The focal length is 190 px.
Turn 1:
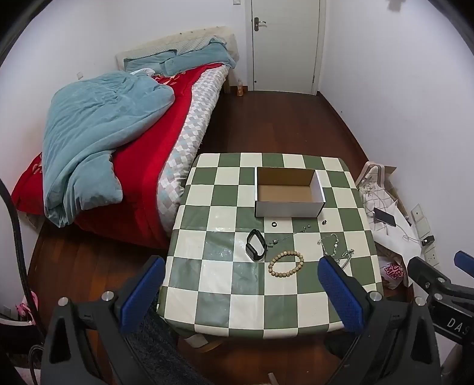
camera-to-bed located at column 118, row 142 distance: 619 millimetres
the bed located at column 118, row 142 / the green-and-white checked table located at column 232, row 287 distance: 674 millimetres
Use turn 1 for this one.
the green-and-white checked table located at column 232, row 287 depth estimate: 385 millimetres
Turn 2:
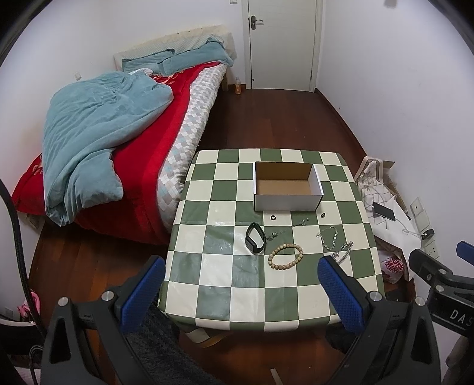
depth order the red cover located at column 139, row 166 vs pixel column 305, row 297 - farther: the red cover located at column 139, row 166
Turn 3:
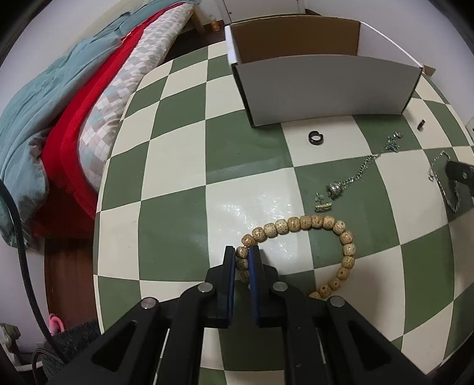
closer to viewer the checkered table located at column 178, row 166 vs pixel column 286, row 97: pixel column 286, row 97
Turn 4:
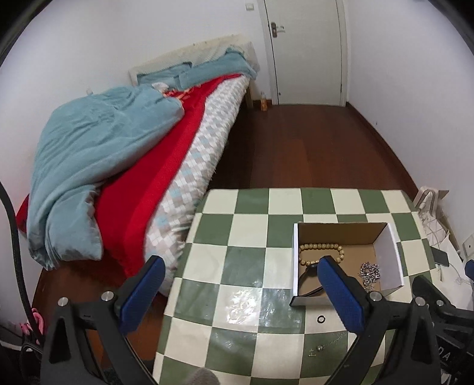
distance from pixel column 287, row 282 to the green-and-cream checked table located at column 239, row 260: 101 millimetres
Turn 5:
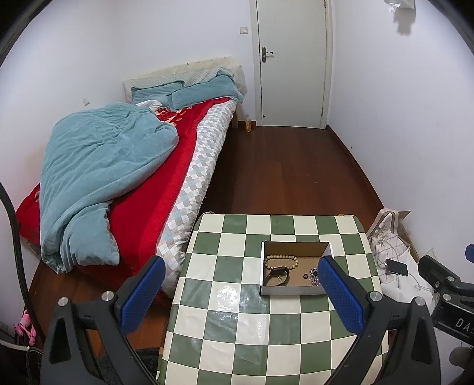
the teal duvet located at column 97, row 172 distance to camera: 579 millimetres
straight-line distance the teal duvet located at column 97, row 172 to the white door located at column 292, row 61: 2180 millimetres
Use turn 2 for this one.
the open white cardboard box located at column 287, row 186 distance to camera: 557 millimetres
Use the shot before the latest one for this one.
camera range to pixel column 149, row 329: 633 millimetres
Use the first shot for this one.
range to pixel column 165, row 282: 392 millimetres
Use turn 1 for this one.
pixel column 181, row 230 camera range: 486 millimetres
